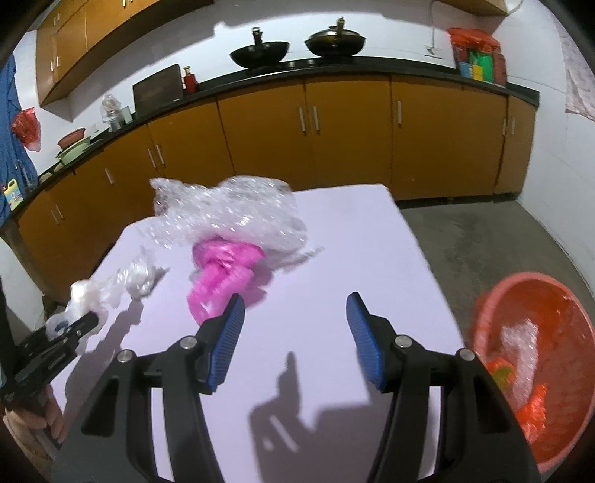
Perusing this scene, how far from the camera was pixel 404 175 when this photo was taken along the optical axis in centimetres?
103.4

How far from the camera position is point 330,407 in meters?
0.146

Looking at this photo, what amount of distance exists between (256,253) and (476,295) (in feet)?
3.035

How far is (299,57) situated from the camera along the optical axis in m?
1.085

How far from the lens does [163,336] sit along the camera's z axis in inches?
8.50

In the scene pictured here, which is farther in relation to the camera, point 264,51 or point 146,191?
point 146,191

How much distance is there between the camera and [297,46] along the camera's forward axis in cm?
103.6

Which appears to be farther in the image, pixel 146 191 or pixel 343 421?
pixel 146 191

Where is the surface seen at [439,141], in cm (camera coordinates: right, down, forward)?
(71.9, -50.8, 89.8)

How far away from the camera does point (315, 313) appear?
8.67 inches

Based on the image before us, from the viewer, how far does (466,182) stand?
103.0cm

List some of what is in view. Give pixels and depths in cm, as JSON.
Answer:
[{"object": "dark counter", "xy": [335, 69], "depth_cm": 72.3}]

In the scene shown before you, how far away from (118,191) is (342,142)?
130.2 centimetres

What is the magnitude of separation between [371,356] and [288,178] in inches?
41.19

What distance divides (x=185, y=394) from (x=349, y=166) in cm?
108.3

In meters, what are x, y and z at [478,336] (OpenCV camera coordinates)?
(0.182, 0.093, 0.158)

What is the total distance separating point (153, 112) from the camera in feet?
2.595
